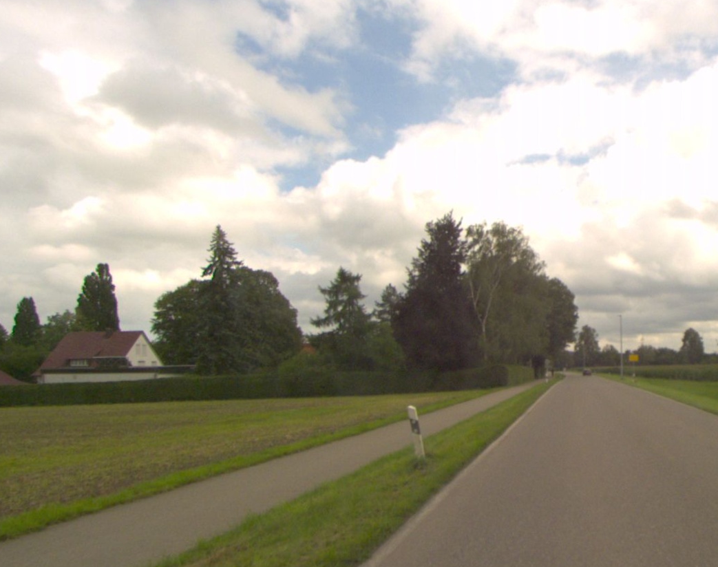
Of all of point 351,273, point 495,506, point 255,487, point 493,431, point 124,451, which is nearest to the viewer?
point 495,506

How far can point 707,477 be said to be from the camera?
7849 mm

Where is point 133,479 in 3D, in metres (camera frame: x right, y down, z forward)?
(-4.86, 4.58, 16.45)

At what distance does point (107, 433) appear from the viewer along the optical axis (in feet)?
115

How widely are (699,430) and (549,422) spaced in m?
4.56

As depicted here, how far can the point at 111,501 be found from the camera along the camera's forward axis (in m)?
13.0

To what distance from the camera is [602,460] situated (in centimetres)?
982

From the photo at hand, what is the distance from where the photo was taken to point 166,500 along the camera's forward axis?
1238 cm

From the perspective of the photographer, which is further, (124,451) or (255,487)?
(124,451)

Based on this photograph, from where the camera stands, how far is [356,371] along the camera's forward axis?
7564cm

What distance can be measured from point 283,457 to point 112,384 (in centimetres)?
7811

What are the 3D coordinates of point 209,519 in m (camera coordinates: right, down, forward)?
(-2.06, 3.49, 10.05)

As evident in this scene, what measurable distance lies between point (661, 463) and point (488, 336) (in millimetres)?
64709

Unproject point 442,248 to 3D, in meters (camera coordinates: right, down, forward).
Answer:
(10.04, -4.29, 74.17)

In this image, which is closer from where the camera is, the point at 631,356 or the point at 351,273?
the point at 631,356

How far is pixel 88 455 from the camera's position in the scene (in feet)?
81.8

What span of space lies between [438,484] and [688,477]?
3.63 metres

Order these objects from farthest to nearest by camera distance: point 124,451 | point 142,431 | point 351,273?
point 351,273 > point 142,431 > point 124,451

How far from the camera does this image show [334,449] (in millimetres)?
18174

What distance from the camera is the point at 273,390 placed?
79532 millimetres

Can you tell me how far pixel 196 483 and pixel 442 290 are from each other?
58.7 metres

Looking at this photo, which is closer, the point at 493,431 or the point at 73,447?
the point at 493,431

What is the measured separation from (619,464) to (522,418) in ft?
31.6
